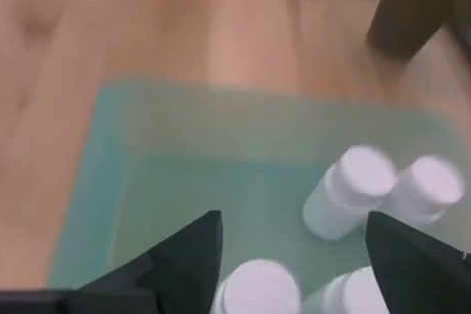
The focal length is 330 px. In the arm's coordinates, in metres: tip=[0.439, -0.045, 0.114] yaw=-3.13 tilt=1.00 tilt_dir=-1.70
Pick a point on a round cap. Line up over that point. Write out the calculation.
Round cap: at (262, 298)
Spot straight below the gripper: (263, 285)
Error right in the picture: about -0.001 m
Error up in the picture: about -0.006 m
Picture right, in the arm's axes = (cos(yaw), sin(yaw)) = (cos(-3.13), sin(-3.13)) = (-1.000, -0.012)
Picture up, in the arm's axes = (-sin(yaw), cos(yaw)) = (0.012, -1.000)
Move = error right * picture right + error up * picture up = -0.001 * (-1.000, -0.012) + (-0.006) * (0.012, -1.000) = (0.001, 0.006) m
Target = tip + move = (0.439, -0.045) + (0.001, 0.006) = (0.440, -0.039) m
Length of the move = sqrt(0.001^2 + 0.006^2) = 0.006 m
Lined up before the move (within 0.02 m)? 0.006 < 0.02, so yes
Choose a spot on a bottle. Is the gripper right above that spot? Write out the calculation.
Bottle: at (358, 180)
Spot straight below the gripper: (263, 285)
Error right in the picture: about 0.057 m
Error up in the picture: about 0.065 m
Picture right, in the arm's axes = (cos(yaw), sin(yaw)) = (cos(-3.13), sin(-3.13)) = (-1.000, -0.012)
Picture up, in the arm's axes = (-sin(yaw), cos(yaw)) = (0.012, -1.000)
Move = error right * picture right + error up * picture up = 0.057 * (-1.000, -0.012) + 0.065 * (0.012, -1.000) = (-0.056, -0.066) m
Target = tip + move = (0.439, -0.045) + (-0.056, -0.066) = (0.383, -0.111) m
Length of the move = sqrt((-0.056)^2 + (-0.066)^2) = 0.087 m
Lined up (within 0.02 m)? 0.087 >= 0.02, so no
